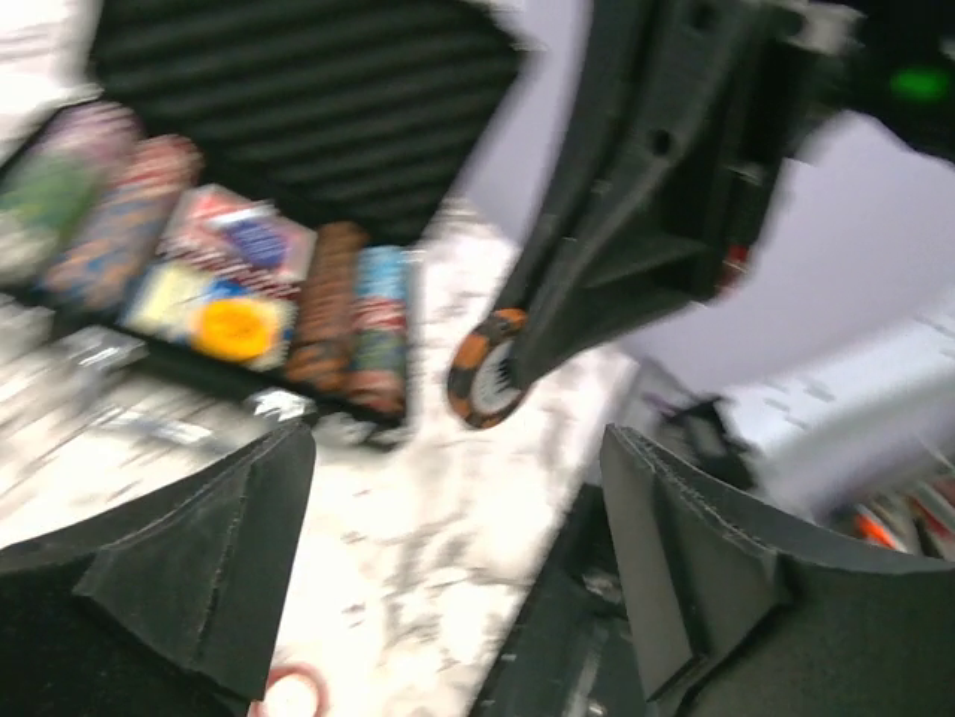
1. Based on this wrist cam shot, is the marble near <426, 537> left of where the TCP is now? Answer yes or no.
yes
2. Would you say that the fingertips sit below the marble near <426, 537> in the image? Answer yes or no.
no
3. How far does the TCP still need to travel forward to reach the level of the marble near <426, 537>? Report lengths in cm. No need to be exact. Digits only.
9
